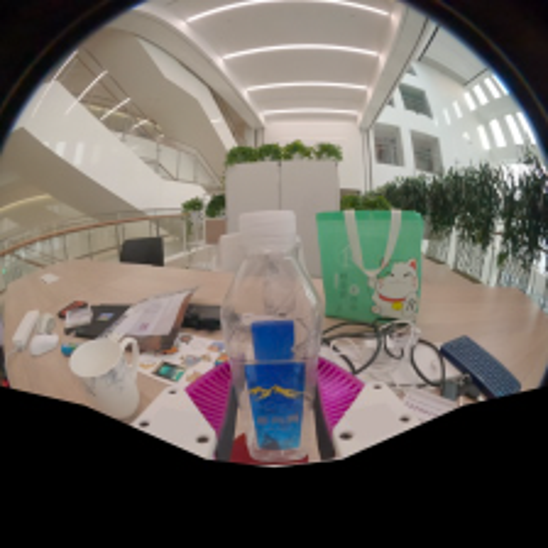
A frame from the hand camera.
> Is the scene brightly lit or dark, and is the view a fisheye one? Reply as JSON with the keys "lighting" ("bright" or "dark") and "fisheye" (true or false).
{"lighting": "bright", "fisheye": true}
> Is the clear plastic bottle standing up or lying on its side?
Standing upright
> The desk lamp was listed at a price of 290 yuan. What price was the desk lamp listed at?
The desk lamp was listed at 290 yuan.
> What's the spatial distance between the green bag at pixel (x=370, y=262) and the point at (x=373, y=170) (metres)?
Approximately 6.62 meters
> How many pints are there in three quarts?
Six pints
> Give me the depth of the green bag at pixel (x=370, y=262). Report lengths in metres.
Approximately 0.43 meters
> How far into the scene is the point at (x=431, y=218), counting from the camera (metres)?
Approximately 2.67 meters
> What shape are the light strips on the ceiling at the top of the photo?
Long, curved strips
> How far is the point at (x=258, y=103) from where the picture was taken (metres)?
Approximately 5.16 meters
